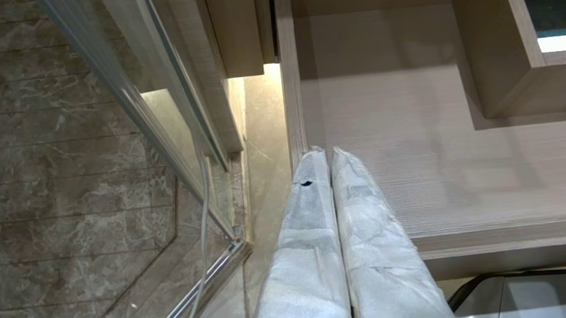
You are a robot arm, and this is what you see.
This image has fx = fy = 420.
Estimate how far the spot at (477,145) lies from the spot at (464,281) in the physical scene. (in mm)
Looks like 172 mm.
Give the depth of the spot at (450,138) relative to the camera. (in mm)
That's 526 mm.
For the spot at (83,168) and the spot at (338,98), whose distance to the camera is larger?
the spot at (83,168)
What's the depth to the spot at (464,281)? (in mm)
Roughly 492 mm.
